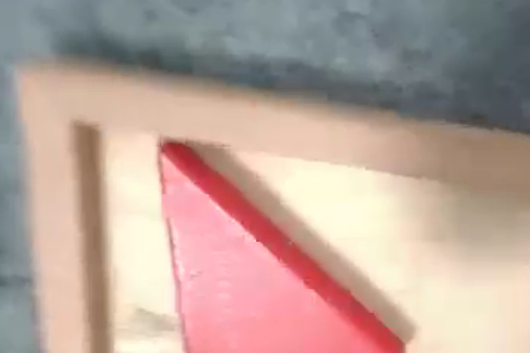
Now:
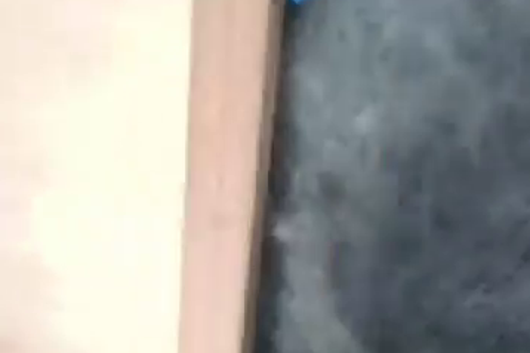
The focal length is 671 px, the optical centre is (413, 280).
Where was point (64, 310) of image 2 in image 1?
out of view
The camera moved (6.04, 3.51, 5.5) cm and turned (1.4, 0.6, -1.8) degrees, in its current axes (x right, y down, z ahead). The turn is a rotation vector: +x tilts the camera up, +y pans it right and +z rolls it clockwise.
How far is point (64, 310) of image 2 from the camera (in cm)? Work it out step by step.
In image 1: out of view, so can't triangulate
Depth by eye ≈ 11.7 cm
